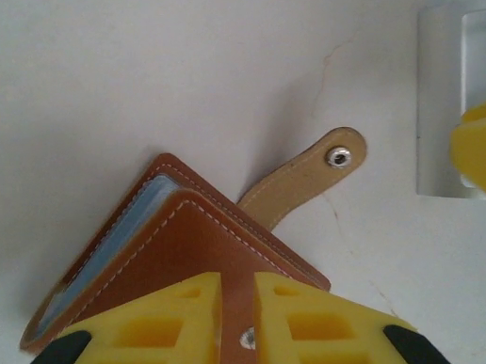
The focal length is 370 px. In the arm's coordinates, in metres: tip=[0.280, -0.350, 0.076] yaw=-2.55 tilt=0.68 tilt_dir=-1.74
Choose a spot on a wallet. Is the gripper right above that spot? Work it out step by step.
Wallet: pixel (213, 239)
Spot straight below the gripper: (218, 279)
Gap right in the image ≈ -0.003 m
Gap up in the image ≈ 0.012 m
Image right, in the arm's axes = (cos(yaw), sin(yaw)) = (cos(-2.55), sin(-2.55)) = (-0.830, -0.558)
Image up, in the arm's axes = (-sin(yaw), cos(yaw)) = (0.558, -0.830)
Move = gap right * image right + gap up * image up = -0.003 * (-0.830, -0.558) + 0.012 * (0.558, -0.830) = (0.009, -0.008) m
Goal = tip + move = (0.280, -0.350) + (0.009, -0.008) = (0.289, -0.358) m
Distance to move = sqrt(0.009^2 + (-0.008)^2) = 0.012 m
Lined up (within 0.02 m)? 0.012 < 0.02, so yes
